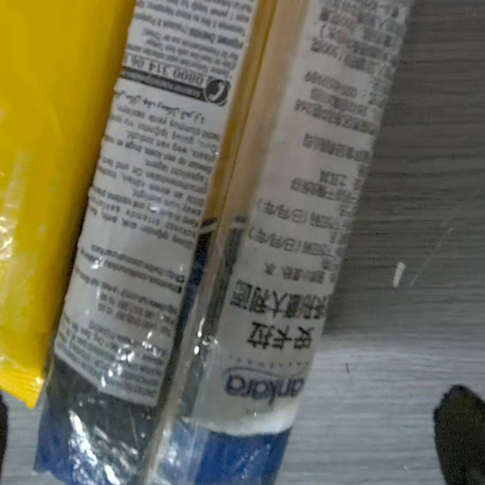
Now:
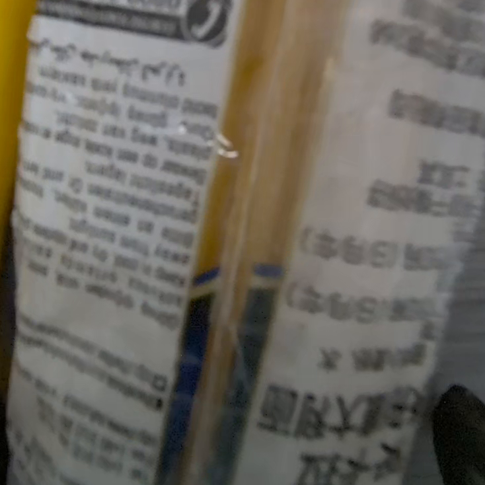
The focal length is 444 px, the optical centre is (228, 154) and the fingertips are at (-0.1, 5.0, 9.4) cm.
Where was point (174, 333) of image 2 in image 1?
[190, 252]
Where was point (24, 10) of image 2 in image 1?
[114, 75]
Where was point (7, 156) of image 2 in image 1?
[94, 154]
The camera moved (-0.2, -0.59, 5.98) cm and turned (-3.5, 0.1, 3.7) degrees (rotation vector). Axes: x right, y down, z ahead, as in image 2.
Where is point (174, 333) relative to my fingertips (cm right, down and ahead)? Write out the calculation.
Same point in image 1: (190, 252)
Lens distortion: small
Without the rotation = (190, 252) rotated by (3.5, -0.1, -3.7) degrees = (195, 226)
Disparity in y = 226 − 333 = -107 px
Pixels from centre = 226 − 154 = 72 px
Depth = (focal length × move down − pixels from centre × move ahead) ÷ disparity = (444 × (-0.59) − 72 × 5.98) ÷ (-107) = (-261.96 − 430.56) ÷ (-107) = -692.52 ÷ (-107) = 6.5 cm
Right of the camera ≈ -0.8 cm
Down from the camera ≈ 2.4 cm
Offset = (right, down, depth) − fingertips = (-0.8, 2.4, 6.5) − (-0.1, 5.0, 9.4) = (-0.7, -2.6, -2.9) cm
Between the fingers? no
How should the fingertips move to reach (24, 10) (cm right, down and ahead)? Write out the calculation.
Same point in image 1: (114, 75)
Lens distortion: small
Without the rotation = (114, 75) rotated by (3.5, -0.1, -3.7) degrees = (106, 54)
Disparity in x = 106 − 24 = 82 px
Pixels from centre = 106 − 228 = -122 px
Depth = (focal length × move right − pixels from centre × move ahead) ÷ disparity = (444 × (-0.2) − (-122) × 5.98) ÷ 82 = (-88.8 − (-729.56)) ÷ 82 = 640.76 ÷ 82 = 7.8 cm
Right of the camera = (x − centre x) × depth ÷ focal length = (24 − 228) × 7.8 ÷ 444 = -3.6 cm
Down from the camera = (y − centre y) × depth ÷ focal length = (10 − 154) × 7.8 ÷ 444 = -2.5 cm
Offset = (right, down, depth) − fingertips = (-3.6, -2.5, 7.8) − (-0.1, 5.0, 9.4) = (-3.5, -7.5, -1.6) cm
Between the fingers? no
